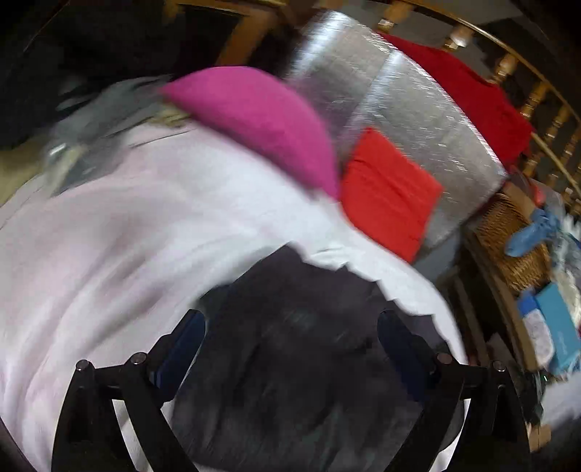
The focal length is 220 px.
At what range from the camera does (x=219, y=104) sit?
342 mm

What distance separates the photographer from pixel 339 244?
525 millimetres

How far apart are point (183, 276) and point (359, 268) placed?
387 mm

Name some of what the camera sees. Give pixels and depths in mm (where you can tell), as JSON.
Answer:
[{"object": "dark red garment", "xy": [468, 94]}, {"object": "wicker basket", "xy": [503, 224]}, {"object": "magenta cloth", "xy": [261, 123], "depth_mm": 366}, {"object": "large white garment", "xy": [152, 247], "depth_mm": 268}, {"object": "dark grey garment", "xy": [290, 363]}, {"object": "folded orange-red cloth", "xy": [388, 192], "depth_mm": 710}]

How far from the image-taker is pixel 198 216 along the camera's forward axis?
1.163ft

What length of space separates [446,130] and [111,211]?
1039 millimetres

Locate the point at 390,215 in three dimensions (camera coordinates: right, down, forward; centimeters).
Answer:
(34.9, -11.5, 70.7)

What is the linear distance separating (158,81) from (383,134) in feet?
2.491

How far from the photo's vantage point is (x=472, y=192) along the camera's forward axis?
0.722 metres

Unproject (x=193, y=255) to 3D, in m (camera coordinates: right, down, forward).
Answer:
(-0.139, 0.009, 0.301)

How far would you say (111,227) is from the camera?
24.8 cm

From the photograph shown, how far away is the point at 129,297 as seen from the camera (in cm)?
20.9

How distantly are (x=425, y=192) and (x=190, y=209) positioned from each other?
815 mm

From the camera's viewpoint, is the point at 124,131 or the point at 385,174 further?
the point at 385,174

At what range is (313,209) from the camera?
47.5 cm

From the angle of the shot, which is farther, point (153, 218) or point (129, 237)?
point (153, 218)

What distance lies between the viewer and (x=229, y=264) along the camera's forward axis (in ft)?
1.074

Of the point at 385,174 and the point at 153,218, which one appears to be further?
the point at 385,174
